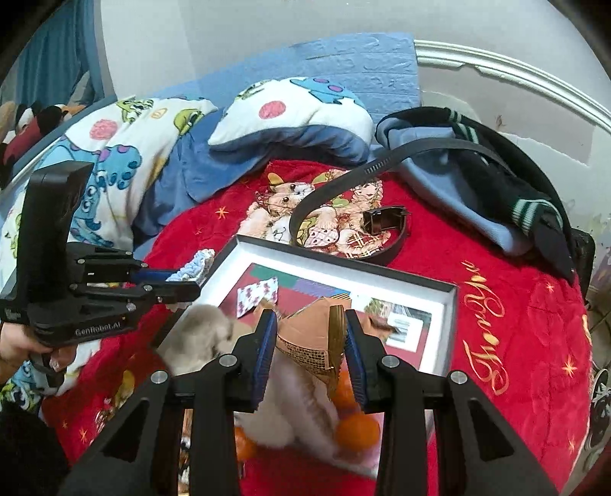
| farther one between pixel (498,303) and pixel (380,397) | pixel (498,303) |
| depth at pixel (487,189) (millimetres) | 263 |
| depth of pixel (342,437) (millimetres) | 137 |
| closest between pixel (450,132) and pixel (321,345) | pixel (321,345) |
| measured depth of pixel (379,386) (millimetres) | 65 |
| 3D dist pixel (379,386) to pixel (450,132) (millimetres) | 450 |
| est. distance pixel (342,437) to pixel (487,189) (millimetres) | 367 |
